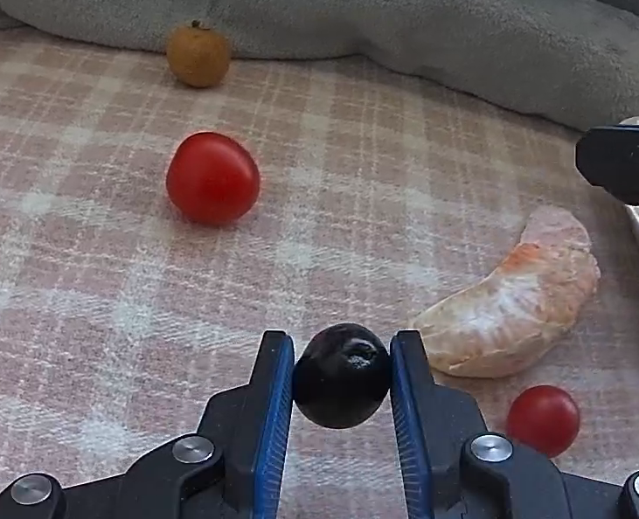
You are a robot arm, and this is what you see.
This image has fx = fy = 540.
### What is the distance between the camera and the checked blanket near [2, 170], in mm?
Approximately 179 mm.

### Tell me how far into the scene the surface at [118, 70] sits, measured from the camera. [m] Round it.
It's 0.23 m away.

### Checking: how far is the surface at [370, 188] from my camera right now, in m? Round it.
The camera is 0.22 m from the surface at [370, 188].

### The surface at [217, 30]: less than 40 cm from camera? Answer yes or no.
yes

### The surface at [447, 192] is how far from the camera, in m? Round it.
The surface at [447, 192] sits about 0.23 m away.

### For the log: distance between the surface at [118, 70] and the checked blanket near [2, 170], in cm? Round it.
8 cm

